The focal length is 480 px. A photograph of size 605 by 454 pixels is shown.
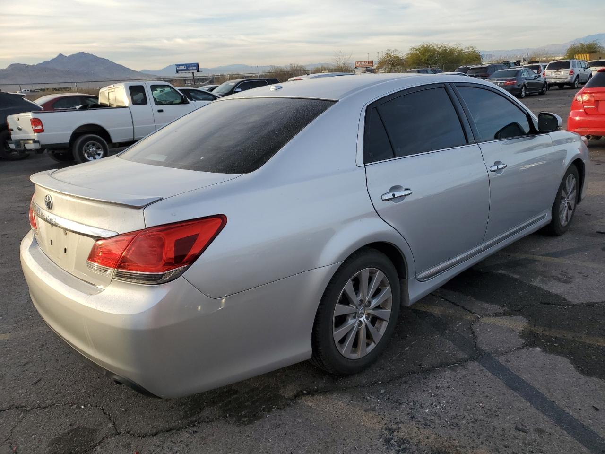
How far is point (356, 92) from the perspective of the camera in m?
2.95

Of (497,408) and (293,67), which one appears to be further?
(293,67)

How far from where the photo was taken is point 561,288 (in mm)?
3832

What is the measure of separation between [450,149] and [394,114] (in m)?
0.52

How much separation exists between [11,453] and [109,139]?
9.63 metres

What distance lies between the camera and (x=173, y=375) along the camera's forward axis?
2.09 m

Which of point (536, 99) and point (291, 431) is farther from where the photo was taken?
point (536, 99)

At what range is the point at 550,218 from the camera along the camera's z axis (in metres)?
4.68

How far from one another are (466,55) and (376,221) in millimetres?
64988

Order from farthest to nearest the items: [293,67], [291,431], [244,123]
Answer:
[293,67] → [244,123] → [291,431]

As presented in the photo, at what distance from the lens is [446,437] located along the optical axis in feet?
7.55

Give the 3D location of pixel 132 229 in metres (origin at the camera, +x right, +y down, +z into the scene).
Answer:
(-0.72, 0.01, 2.02)

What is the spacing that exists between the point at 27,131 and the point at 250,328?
9.78 m

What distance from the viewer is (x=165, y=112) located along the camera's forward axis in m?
11.7

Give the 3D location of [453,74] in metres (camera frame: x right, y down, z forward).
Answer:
(1.22, -1.24, 3.89)

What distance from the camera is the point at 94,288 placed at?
2172 millimetres

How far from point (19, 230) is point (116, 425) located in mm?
4622

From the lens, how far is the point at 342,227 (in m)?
2.50

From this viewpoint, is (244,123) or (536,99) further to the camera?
(536,99)

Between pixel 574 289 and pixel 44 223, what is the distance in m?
3.80

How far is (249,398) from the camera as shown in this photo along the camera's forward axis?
105 inches

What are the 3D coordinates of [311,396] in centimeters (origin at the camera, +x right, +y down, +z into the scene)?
(5, 94, 266)

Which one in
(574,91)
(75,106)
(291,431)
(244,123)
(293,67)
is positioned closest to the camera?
(291,431)
